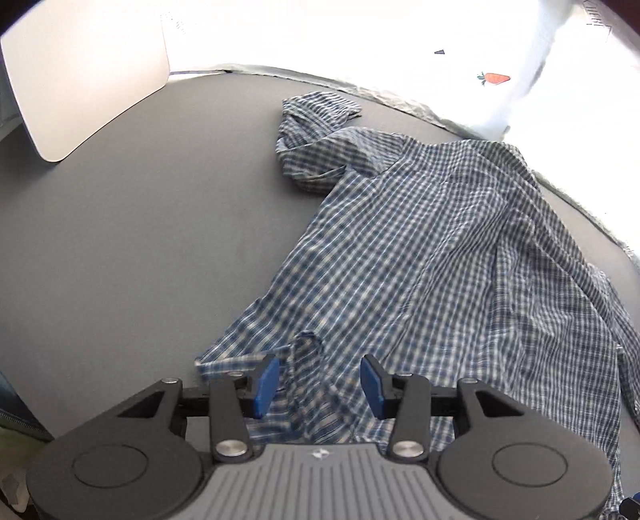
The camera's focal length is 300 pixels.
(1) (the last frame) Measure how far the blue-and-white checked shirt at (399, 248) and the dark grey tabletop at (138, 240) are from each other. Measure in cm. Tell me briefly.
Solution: About 27.1 centimeters.
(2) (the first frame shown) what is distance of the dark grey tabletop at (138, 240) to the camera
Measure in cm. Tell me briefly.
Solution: I'd say 26.7 centimeters.
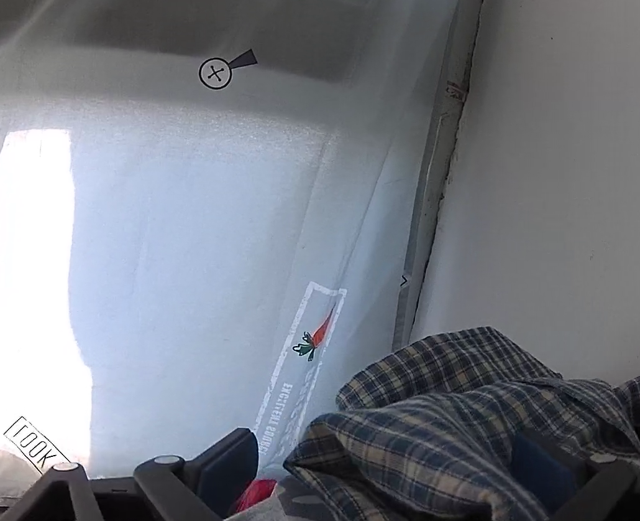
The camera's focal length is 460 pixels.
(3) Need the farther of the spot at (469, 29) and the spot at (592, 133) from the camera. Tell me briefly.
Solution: That would be the spot at (469, 29).
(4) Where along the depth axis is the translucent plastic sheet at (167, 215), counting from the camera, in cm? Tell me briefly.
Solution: It's about 38.3 centimeters away.
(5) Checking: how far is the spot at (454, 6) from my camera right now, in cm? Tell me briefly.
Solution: It's 41.5 centimeters away.
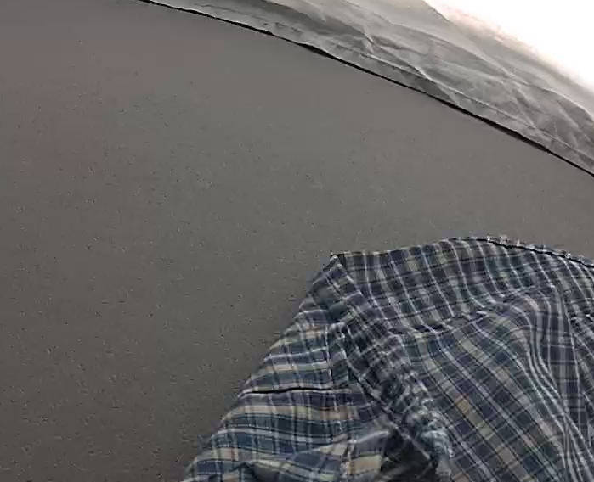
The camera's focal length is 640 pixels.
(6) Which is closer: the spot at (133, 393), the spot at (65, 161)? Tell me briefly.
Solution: Closer: the spot at (133, 393)
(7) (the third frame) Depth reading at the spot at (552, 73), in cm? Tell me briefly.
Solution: Depth: 40.3 centimeters.
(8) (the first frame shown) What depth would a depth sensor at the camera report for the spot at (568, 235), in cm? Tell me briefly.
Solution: Roughly 32.4 centimeters from the viewpoint.
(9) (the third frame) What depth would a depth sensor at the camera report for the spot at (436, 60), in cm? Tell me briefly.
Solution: Somewhere near 41.9 centimeters.
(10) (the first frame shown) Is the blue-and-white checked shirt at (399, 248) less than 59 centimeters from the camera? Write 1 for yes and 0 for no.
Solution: 1
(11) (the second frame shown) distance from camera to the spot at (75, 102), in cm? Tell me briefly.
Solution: 32.6 centimeters or so.
